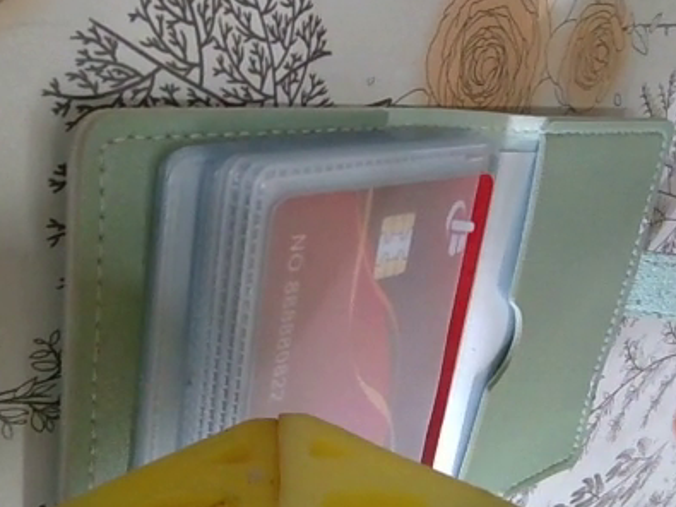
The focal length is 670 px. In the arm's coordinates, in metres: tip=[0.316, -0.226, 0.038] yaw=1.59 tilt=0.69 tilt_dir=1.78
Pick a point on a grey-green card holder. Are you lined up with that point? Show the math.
Grey-green card holder: at (105, 292)
Spot straight below the gripper: (245, 422)
Offset right in the picture ≈ -0.016 m
Offset up in the picture ≈ 0.022 m
Picture right, in the arm's axes = (cos(yaw), sin(yaw)) = (cos(1.59), sin(1.59)) = (-0.019, 1.000)
Picture up, in the arm's axes = (-sin(yaw), cos(yaw)) = (-1.000, -0.019)
Move = offset right * picture right + offset up * picture up = -0.016 * (-0.019, 1.000) + 0.022 * (-1.000, -0.019) = (-0.022, -0.016) m
Target = tip + move = (0.316, -0.226) + (-0.022, -0.016) = (0.294, -0.242) m
Distance to move = sqrt((-0.022)^2 + (-0.016)^2) = 0.027 m
Lined up (within 0.02 m)? 0.027 >= 0.02, so no
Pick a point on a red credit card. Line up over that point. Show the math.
Red credit card: at (365, 292)
Spot straight below the gripper: (245, 422)
Offset right in the picture ≈ 0.024 m
Offset up in the picture ≈ 0.015 m
Picture right, in the arm's axes = (cos(yaw), sin(yaw)) = (cos(1.59), sin(1.59)) = (-0.019, 1.000)
Picture up, in the arm's axes = (-sin(yaw), cos(yaw)) = (-1.000, -0.019)
Move = offset right * picture right + offset up * picture up = 0.024 * (-0.019, 1.000) + 0.015 * (-1.000, -0.019) = (-0.015, 0.024) m
Target = tip + move = (0.316, -0.226) + (-0.015, 0.024) = (0.301, -0.202) m
Distance to move = sqrt((-0.015)^2 + 0.024^2) = 0.028 m
Already lined up (within 0.02 m)? 0.028 >= 0.02, so no
